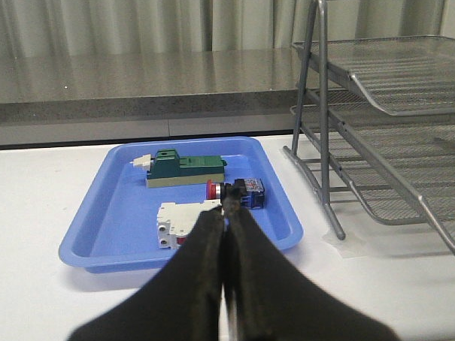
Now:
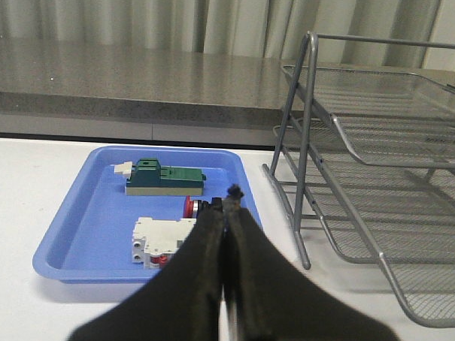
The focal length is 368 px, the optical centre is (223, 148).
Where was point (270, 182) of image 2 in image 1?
[293, 162]
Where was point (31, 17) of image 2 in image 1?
[42, 37]
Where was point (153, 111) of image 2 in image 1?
[167, 106]
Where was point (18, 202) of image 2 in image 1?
[42, 204]
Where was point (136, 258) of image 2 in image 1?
[163, 242]
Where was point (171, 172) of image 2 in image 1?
[191, 160]
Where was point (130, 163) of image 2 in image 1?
[148, 155]
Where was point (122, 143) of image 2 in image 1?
[140, 142]
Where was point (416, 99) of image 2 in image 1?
[437, 60]
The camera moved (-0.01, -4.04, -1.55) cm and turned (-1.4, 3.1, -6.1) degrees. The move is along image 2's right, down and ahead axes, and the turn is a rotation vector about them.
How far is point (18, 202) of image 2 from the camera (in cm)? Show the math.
In image 1: (42, 204)
Lens distortion: small
Corrected for the turn = (42, 204) rotated by (1.4, -3.1, 6.1) degrees = (13, 175)
Disparity in y = 175 - 202 = -27 px
Pixels from centre = 175 - 148 = 27 px
Depth = (focal length * move down - pixels from centre * move ahead) / disparity = (368 * (-4.04) - 27 * (-1.55)) / (-27) = (-1486.72 - (-41.85)) / (-27) = -1444.87 / (-27) = 53.5 cm
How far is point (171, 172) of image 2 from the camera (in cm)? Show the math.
In image 1: (191, 160)
Lens distortion: small
Corrected for the turn = (191, 160) rotated by (1.4, -3.1, 6.1) degrees = (170, 147)
Disparity in y = 147 - 172 = -25 px
Pixels from centre = 147 - 148 = -1 px
Depth = (focal length * move down - pixels from centre * move ahead) / disparity = (368 * (-4.04) - (-1) * (-1.55)) / (-25) = (-1486.72 - 1.55) / (-25) = -1488.27 / (-25) = 59.5 cm
